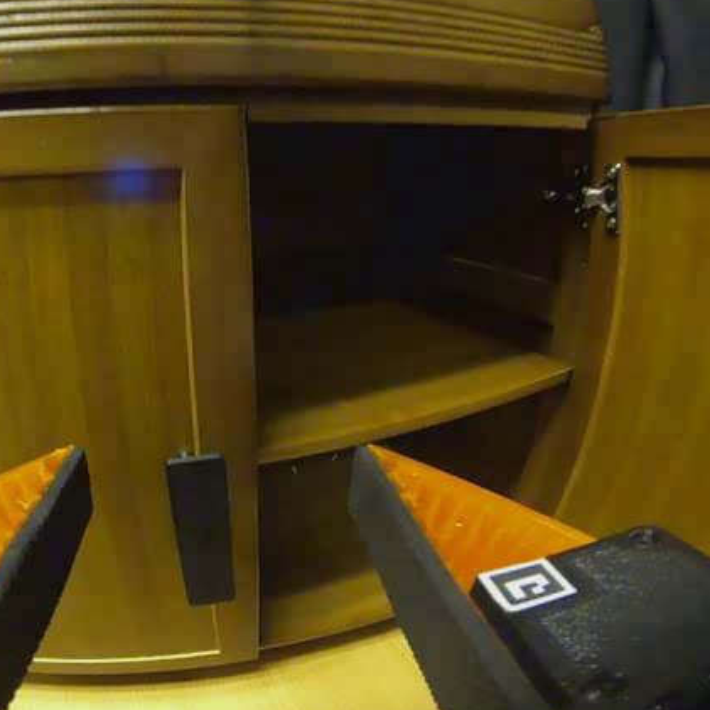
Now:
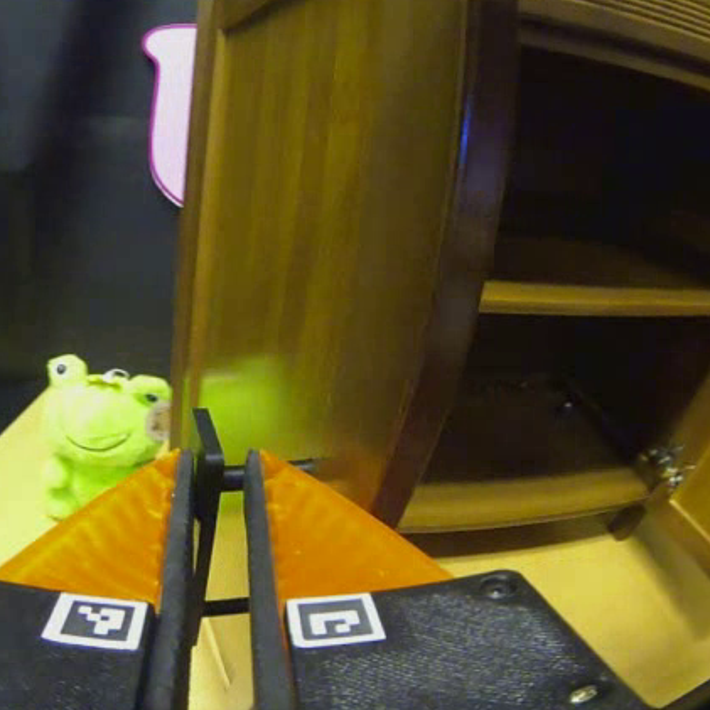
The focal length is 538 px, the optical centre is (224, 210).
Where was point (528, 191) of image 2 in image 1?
[275, 257]
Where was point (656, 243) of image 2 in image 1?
[445, 297]
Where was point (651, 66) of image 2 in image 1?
[364, 111]
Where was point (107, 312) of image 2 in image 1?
out of view
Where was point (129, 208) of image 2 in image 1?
out of view
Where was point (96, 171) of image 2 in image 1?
out of view
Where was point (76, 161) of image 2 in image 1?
out of view
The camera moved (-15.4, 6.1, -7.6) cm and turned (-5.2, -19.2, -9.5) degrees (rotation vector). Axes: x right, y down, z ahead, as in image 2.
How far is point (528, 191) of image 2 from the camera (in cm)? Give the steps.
Match in image 1: (275, 257)
Lens distortion: too large to triangulate
Estimated depth ≈ 63.1 cm
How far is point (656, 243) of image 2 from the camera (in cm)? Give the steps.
Match in image 1: (445, 297)
Lens distortion: too large to triangulate
Estimated depth ≈ 49.1 cm
